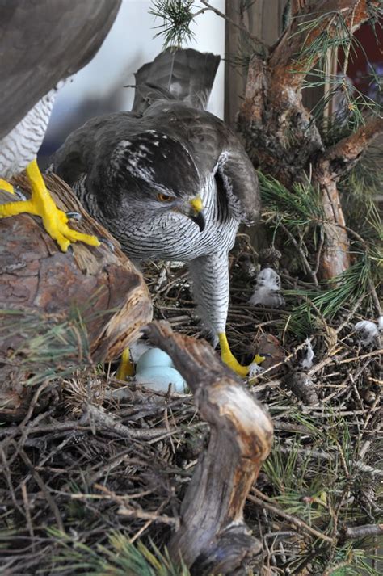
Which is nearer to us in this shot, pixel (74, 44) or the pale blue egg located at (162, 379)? pixel (74, 44)
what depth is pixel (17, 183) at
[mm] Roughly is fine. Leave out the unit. 965
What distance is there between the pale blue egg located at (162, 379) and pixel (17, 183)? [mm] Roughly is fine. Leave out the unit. 270
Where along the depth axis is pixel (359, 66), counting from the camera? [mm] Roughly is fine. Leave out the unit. 1300
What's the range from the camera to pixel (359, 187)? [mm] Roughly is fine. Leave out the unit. 1283
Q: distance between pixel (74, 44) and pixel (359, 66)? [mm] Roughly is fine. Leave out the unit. 586
